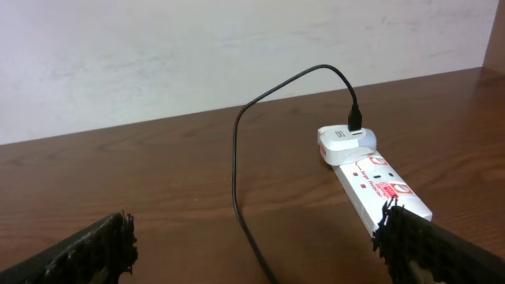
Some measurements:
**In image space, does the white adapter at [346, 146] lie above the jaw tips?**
Yes.

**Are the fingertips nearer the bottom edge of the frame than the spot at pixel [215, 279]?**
No.

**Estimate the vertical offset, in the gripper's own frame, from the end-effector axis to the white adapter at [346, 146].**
Down by 7.7 cm.

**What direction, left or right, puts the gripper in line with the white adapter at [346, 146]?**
Right.

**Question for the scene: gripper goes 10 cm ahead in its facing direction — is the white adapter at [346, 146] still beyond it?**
Yes.

